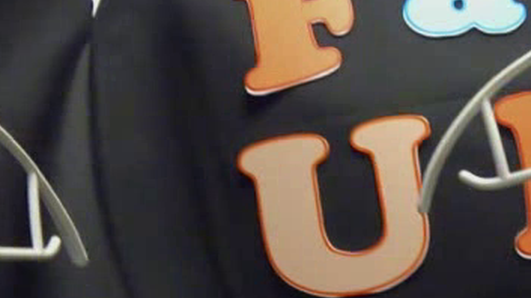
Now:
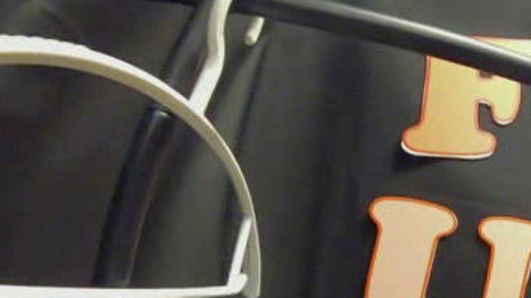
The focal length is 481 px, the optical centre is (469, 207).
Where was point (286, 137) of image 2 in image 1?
[141, 129]
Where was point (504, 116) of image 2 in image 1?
[341, 26]
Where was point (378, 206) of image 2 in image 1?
[245, 159]
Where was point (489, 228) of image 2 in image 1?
[360, 136]
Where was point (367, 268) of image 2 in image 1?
[259, 225]
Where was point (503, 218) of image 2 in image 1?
[371, 123]
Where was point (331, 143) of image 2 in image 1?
[182, 115]
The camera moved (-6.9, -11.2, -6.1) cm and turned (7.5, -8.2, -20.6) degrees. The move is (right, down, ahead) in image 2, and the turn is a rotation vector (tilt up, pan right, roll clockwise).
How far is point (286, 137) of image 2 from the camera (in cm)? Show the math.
In image 1: (141, 129)
Lens distortion: too large to triangulate
Depth ≈ 98.0 cm
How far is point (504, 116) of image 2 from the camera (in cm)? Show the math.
In image 1: (341, 26)
Lens distortion: too large to triangulate
Depth ≈ 100.5 cm
